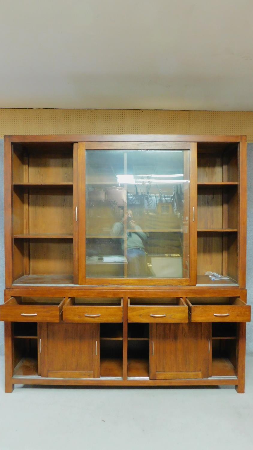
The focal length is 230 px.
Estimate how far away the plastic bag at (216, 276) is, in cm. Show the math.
Edges: (205, 273), (228, 280)
True span ~ 25.0 cm
Span in pixels = sqrt((228 - 205)**2 + (280 - 273)**2) = 24 px
Distance = focal length * true span / span in pixels = 230 * 25.0 / 24 = 239.6 cm
